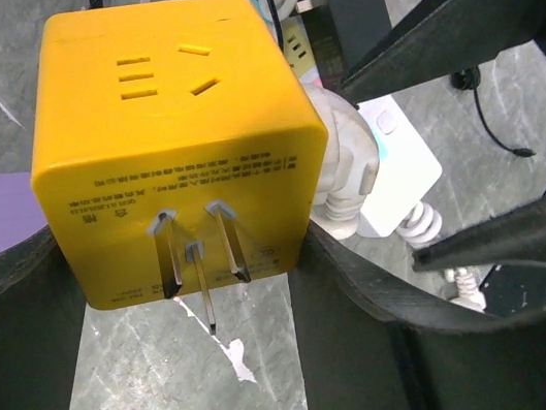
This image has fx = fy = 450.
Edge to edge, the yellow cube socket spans 5.7 centimetres.
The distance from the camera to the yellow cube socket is 8.6 centimetres.
